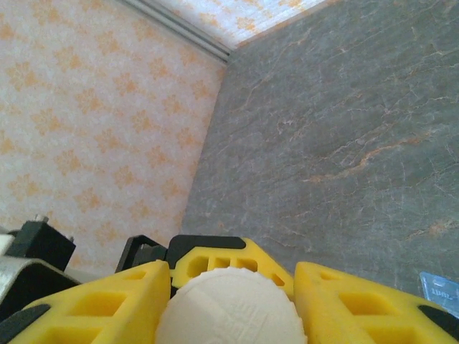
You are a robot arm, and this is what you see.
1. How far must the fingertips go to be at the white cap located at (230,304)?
The white cap located at (230,304) is 1.9cm away.
